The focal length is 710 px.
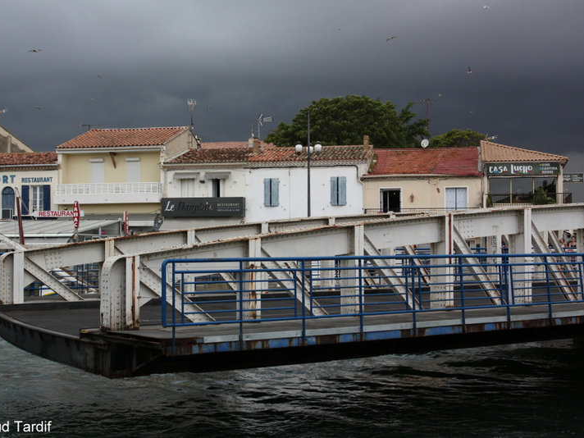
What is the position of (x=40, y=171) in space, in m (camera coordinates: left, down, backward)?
(18.13, -3.46, -51.08)

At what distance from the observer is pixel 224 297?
65.5 ft

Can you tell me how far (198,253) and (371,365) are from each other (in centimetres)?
901

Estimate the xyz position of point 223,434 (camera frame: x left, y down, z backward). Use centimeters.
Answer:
(116, 365, -1205)

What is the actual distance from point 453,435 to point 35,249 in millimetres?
8920

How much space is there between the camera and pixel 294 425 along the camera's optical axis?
12.7 metres

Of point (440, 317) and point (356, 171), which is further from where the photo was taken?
point (356, 171)

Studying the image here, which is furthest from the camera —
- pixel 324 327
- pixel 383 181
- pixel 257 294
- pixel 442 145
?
pixel 442 145

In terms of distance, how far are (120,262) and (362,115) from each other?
2193 inches

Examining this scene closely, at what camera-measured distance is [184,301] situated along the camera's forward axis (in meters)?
10.8

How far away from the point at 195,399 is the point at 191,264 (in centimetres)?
280

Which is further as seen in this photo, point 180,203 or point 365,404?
point 180,203

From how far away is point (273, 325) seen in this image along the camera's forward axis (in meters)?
11.5

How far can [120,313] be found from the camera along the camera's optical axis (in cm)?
1011

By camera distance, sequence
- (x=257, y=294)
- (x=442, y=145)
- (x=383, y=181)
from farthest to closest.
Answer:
1. (x=442, y=145)
2. (x=383, y=181)
3. (x=257, y=294)

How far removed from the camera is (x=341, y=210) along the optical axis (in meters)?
46.6

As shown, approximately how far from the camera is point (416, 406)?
1420 centimetres

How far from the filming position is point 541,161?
44.9 meters

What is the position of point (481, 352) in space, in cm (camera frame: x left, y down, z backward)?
(-574, 403, -2164)

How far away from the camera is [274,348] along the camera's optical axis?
10396 millimetres

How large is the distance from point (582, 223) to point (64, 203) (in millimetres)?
39824

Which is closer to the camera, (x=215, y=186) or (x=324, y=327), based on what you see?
(x=324, y=327)

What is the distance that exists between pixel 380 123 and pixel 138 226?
25.9 m
